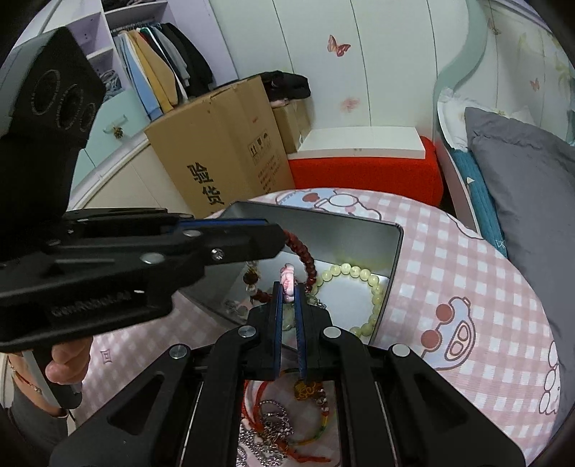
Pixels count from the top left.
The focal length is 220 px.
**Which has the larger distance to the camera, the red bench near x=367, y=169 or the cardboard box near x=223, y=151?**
Probably the red bench.

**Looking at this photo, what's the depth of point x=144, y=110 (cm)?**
That's 78.2 cm.

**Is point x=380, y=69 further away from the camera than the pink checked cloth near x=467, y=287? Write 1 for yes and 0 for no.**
1

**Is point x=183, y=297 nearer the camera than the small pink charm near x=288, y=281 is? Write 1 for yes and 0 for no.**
0

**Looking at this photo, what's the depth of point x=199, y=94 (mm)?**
Depth: 995 mm.

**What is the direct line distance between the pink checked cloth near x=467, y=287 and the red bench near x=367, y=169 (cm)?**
roughly 89.9 cm

